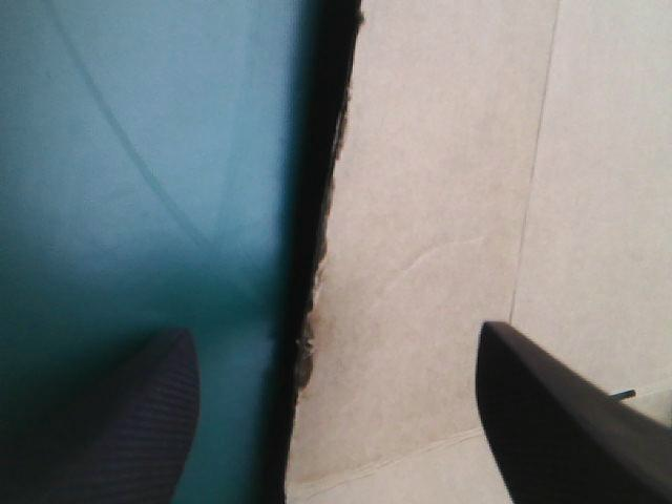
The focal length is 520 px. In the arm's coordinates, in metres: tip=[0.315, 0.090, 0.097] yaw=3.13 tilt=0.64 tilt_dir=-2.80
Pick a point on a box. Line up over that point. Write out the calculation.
Box: pixel (441, 210)
Where the gripper would land: (272, 326)
Gap right in the image ≈ 0.070 m
Gap up in the image ≈ 0.026 m
Image right, in the arm's axes = (cos(yaw), sin(yaw)) = (cos(3.13), sin(3.13)) = (-1.000, 0.012)
Image up, in the arm's axes = (-sin(yaw), cos(yaw)) = (-0.012, -1.000)
Move = gap right · image right + gap up · image up = 0.070 · (-1.000, 0.012) + 0.026 · (-0.012, -1.000) = (-0.070, -0.025) m
Target = tip + move = (0.315, 0.090) + (-0.070, -0.025) = (0.245, 0.065) m
Distance to move = √((-0.070)² + (-0.025)²) = 0.074 m
Lined up to begin with (within 0.02 m)? 0.074 ≥ 0.02, so no
